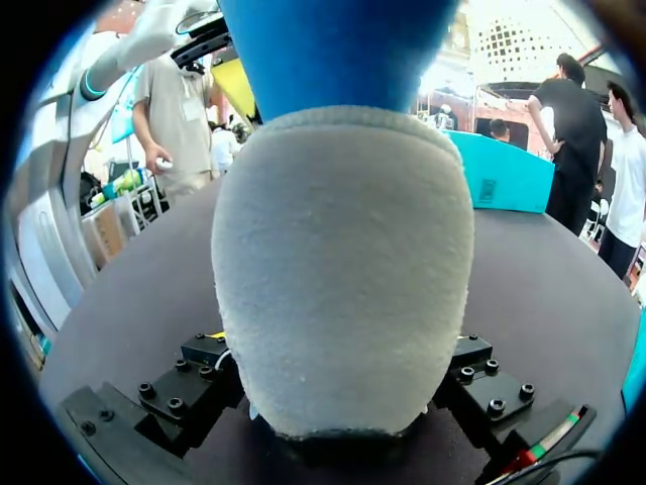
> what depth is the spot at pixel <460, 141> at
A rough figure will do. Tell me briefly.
I'd estimate 31 centimeters.
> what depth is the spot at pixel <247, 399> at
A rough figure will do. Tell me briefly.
I'd estimate 9 centimeters.
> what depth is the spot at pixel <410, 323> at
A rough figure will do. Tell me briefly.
I'd estimate 5 centimeters.
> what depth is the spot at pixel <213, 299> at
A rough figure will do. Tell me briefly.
I'd estimate 16 centimeters.
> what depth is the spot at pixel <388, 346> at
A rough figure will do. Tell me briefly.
I'd estimate 4 centimeters.
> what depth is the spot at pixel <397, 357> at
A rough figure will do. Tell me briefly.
I'd estimate 4 centimeters.
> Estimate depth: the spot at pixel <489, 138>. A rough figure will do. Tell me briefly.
The depth is 27 centimeters.
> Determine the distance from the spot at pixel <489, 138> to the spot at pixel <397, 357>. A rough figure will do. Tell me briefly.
Somewhere around 40 centimeters.
